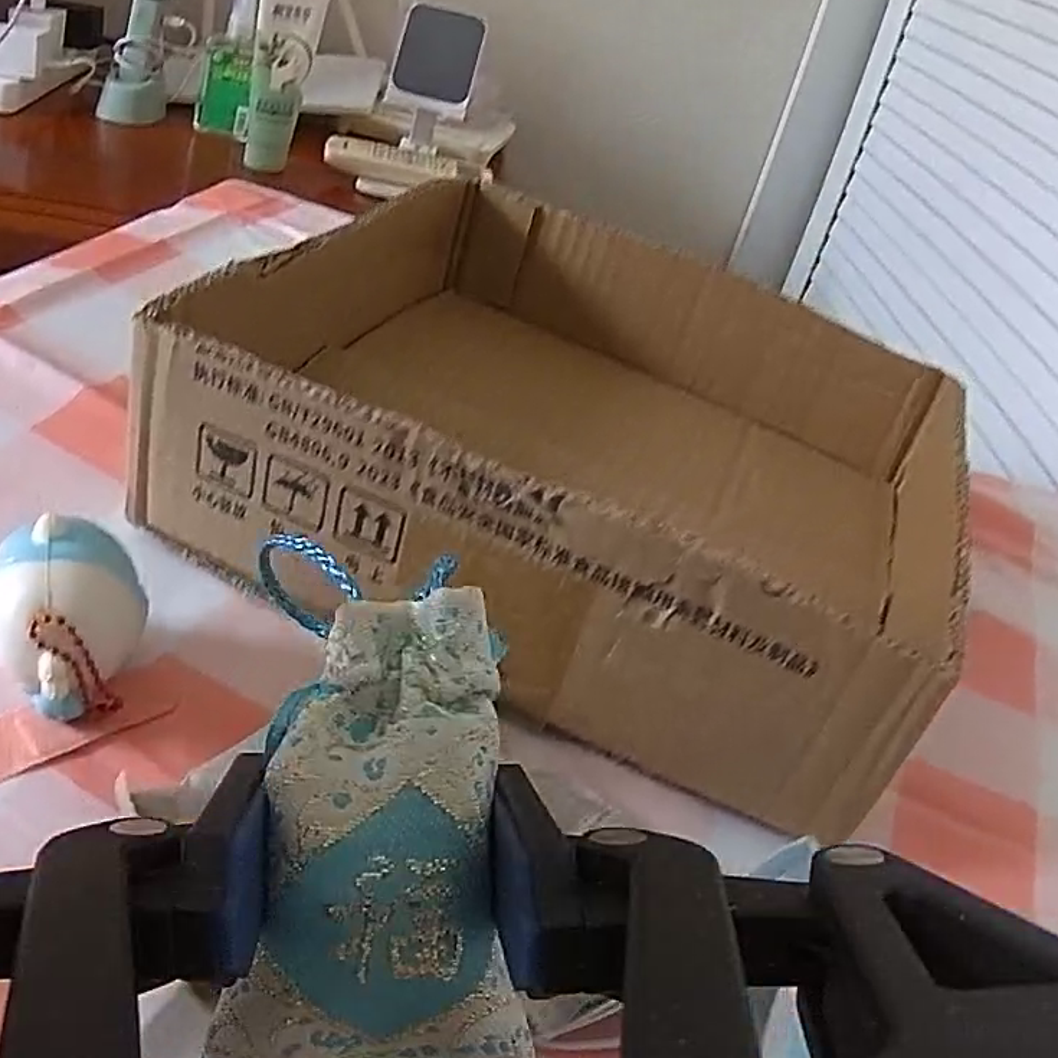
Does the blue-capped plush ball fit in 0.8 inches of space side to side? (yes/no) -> no
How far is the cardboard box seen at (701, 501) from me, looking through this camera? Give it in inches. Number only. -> 16.1
